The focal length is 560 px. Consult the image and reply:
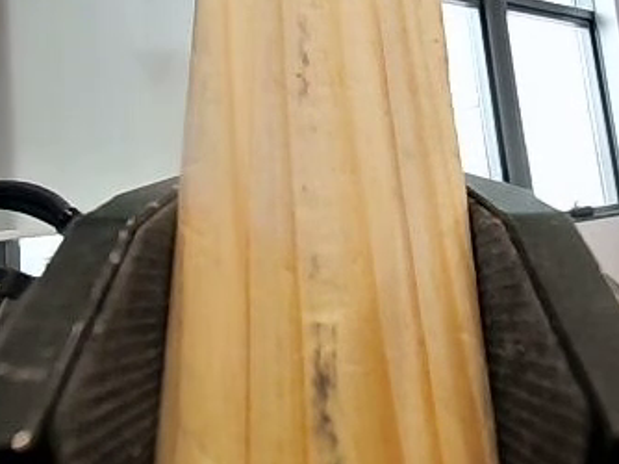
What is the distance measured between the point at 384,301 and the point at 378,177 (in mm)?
18

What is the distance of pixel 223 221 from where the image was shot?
7.7cm

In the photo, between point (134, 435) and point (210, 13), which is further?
point (210, 13)

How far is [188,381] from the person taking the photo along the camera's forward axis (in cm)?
7.1

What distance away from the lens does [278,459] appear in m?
0.068

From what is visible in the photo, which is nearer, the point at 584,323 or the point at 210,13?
the point at 584,323

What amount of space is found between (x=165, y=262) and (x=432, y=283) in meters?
0.035

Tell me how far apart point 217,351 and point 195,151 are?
0.029m

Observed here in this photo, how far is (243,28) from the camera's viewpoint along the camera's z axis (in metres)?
0.088

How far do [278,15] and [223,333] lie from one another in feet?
0.165

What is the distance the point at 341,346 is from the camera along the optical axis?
0.071m

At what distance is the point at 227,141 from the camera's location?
0.081 m

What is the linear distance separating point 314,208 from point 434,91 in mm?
28

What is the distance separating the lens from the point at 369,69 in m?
0.086

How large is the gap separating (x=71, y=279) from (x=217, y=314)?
0.018 metres

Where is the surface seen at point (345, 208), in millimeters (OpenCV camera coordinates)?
(5, -3, 77)

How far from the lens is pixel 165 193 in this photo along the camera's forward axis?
0.269 feet

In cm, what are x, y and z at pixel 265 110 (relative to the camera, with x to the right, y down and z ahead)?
(-0.6, -1.8, 8.2)

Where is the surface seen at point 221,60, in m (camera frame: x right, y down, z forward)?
(-0.014, -0.027, 0.086)

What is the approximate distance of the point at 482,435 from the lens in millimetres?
70
